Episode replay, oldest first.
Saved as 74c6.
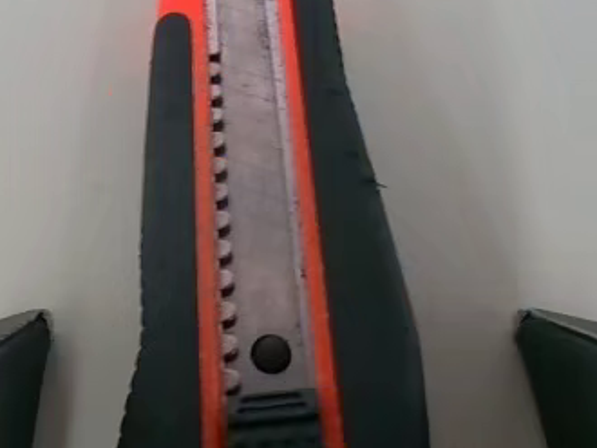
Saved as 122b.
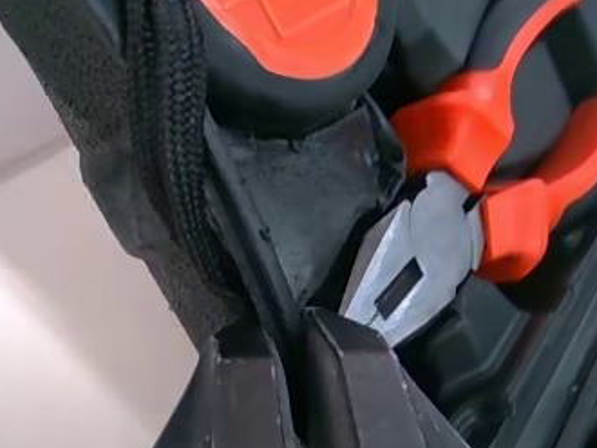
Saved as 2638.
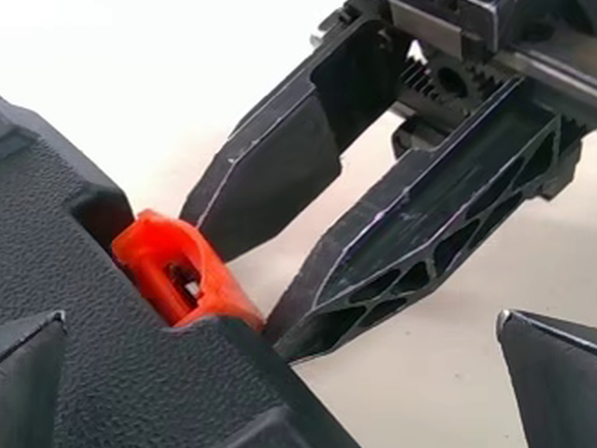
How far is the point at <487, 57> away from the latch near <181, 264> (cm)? 7 centimetres
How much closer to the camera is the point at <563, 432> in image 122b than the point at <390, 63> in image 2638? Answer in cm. 4 centimetres
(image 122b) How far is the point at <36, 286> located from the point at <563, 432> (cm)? 12 centimetres
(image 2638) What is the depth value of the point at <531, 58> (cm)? 14 centimetres
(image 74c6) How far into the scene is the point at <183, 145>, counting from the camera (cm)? 9 centimetres
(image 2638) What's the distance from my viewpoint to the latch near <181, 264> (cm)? 14 centimetres
